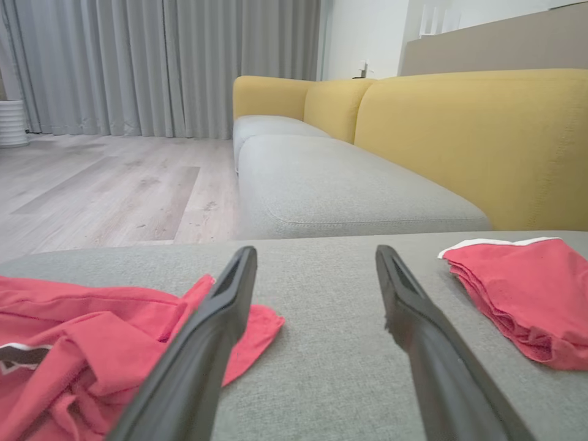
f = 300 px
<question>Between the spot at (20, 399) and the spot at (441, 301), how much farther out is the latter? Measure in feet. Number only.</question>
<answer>0.4</answer>
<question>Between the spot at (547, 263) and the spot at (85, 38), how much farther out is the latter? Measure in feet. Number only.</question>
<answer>8.8</answer>
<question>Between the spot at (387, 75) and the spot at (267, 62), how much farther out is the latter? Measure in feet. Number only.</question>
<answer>4.9</answer>
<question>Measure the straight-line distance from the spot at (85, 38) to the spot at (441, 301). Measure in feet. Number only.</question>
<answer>12.8</answer>
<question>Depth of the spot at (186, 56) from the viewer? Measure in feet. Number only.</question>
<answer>10.5</answer>
